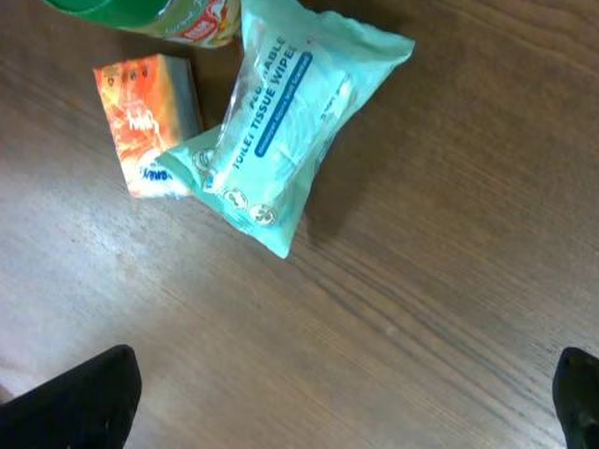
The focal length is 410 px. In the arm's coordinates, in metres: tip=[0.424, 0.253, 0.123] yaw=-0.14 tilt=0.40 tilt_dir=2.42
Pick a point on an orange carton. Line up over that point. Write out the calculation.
Orange carton: at (144, 85)
Spot straight below the gripper: (426, 237)
Offset right in the picture ≈ -0.145 m
Offset up in the picture ≈ 0.077 m
Picture right, in the arm's axes = (cos(yaw), sin(yaw)) = (cos(-0.14), sin(-0.14)) = (0.990, -0.140)
Picture up, in the arm's axes = (-sin(yaw), cos(yaw)) = (0.140, 0.990)
Move = offset right × picture right + offset up × picture up = -0.145 × (0.990, -0.140) + 0.077 × (0.140, 0.990) = (-0.133, 0.097) m
Goal = tip + move = (0.424, 0.253) + (-0.133, 0.097) = (0.291, 0.350) m
Length of the move = √((-0.133)² + 0.097²) = 0.165 m
Lined up before moving (within 0.02 m)? 0.165 ≥ 0.02, so no
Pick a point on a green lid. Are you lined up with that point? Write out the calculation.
Green lid: at (112, 10)
Spot straight below the gripper: (426, 237)
Offset right in the picture ≈ -0.108 m
Offset up in the picture ≈ 0.097 m
Picture right, in the arm's axes = (cos(yaw), sin(yaw)) = (cos(-0.14), sin(-0.14)) = (0.990, -0.140)
Picture up, in the arm's axes = (-sin(yaw), cos(yaw)) = (0.140, 0.990)
Move = offset right × picture right + offset up × picture up = -0.108 × (0.990, -0.140) + 0.097 × (0.140, 0.990) = (-0.093, 0.111) m
Goal = tip + move = (0.424, 0.253) + (-0.093, 0.111) = (0.331, 0.364) m
Length of the move = √((-0.093)² + 0.111²) = 0.145 m
Lined up (within 0.02 m)? 0.145 ≥ 0.02, so no
